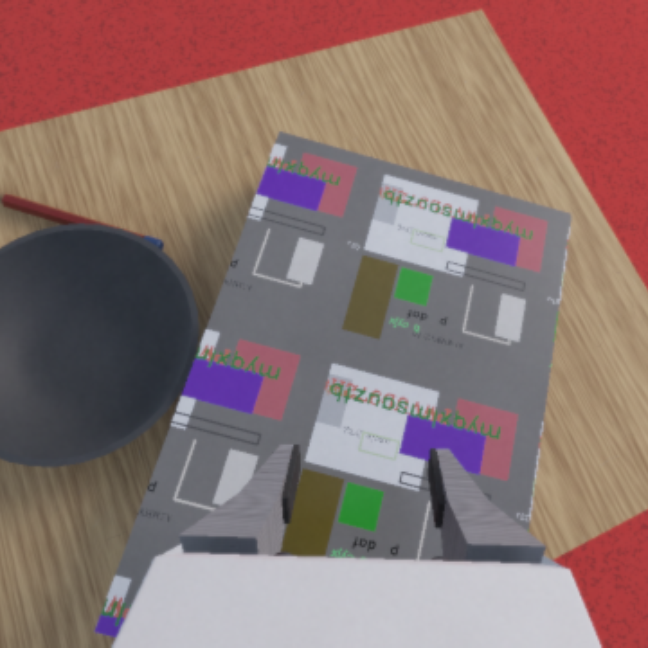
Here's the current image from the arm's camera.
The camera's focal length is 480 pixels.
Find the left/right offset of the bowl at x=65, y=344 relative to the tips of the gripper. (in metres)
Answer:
left by 0.146
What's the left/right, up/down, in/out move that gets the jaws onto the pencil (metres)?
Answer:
left by 0.161, then up by 0.057, then forward by 0.116
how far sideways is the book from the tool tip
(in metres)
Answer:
left by 0.002
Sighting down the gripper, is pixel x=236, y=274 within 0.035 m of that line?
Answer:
No.
